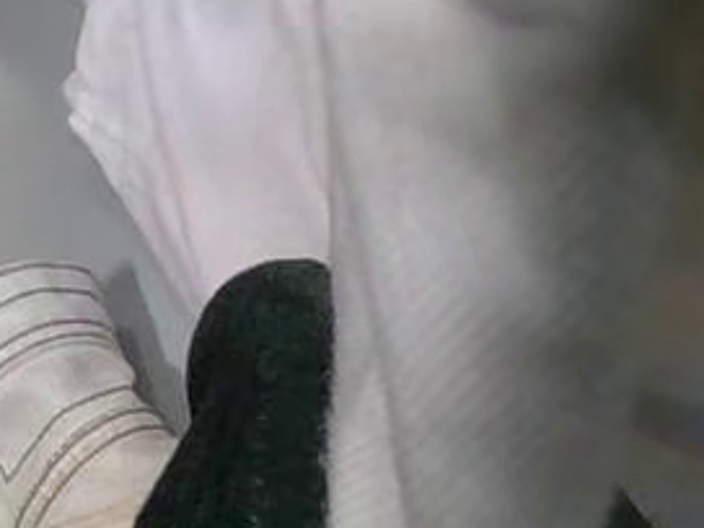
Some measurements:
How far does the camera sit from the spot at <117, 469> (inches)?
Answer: Approximately 11.4 inches
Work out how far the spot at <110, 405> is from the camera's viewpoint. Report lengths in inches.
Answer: Approximately 11.9 inches
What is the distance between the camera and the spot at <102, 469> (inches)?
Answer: Approximately 11.5 inches
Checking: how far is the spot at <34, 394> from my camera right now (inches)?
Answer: Approximately 12.1 inches
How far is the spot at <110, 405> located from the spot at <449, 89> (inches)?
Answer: Approximately 10.1 inches
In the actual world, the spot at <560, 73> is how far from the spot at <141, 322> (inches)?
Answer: Approximately 12.3 inches
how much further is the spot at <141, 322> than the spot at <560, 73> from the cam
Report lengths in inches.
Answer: Approximately 11.7 inches
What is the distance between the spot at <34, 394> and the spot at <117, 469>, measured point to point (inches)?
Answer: Approximately 1.5 inches
